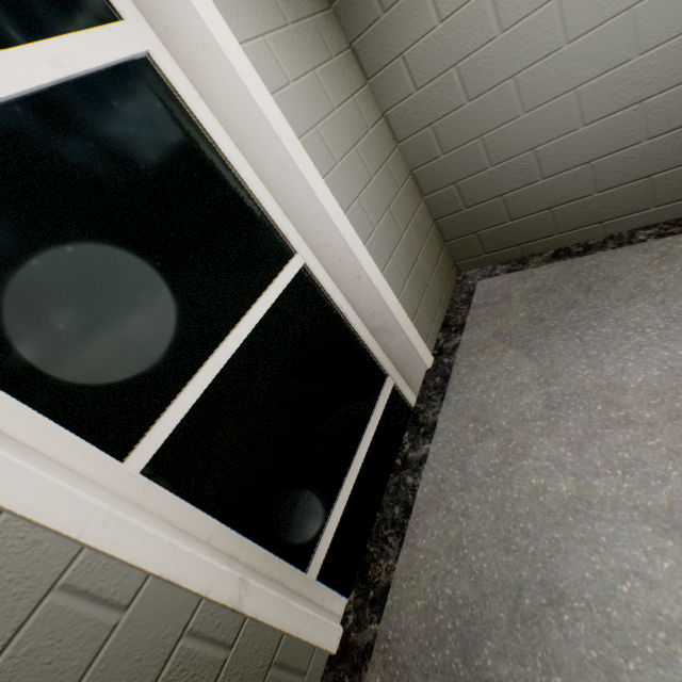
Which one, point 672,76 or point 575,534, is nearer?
point 575,534

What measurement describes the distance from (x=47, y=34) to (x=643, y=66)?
203 cm

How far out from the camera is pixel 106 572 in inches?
28.9

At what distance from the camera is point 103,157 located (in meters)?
0.99

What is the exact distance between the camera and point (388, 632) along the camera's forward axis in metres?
1.10

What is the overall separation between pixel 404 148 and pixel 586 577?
6.59ft

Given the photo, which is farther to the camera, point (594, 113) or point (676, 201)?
point (676, 201)

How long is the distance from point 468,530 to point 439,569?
6.4 inches

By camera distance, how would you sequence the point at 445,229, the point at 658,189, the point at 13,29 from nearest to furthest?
1. the point at 13,29
2. the point at 658,189
3. the point at 445,229

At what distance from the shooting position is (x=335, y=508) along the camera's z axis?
1.48 meters

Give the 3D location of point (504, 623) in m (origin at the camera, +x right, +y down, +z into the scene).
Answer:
(0.46, 0.80, 0.96)

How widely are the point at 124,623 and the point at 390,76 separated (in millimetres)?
2270

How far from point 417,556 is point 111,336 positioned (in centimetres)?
123

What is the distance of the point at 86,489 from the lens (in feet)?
2.43

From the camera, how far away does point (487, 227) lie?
204cm

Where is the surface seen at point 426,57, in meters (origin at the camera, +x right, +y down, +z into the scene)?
(0.40, -1.32, 1.58)

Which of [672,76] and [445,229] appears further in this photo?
[445,229]

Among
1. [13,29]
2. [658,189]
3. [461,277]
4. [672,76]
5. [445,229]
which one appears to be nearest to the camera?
[13,29]

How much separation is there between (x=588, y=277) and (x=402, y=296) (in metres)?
0.91

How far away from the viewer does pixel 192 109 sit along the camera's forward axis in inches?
46.8

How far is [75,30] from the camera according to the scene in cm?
97

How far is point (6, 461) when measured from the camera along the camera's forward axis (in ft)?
2.06

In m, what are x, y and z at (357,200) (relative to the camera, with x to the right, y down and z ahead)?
(0.08, -0.65, 1.57)
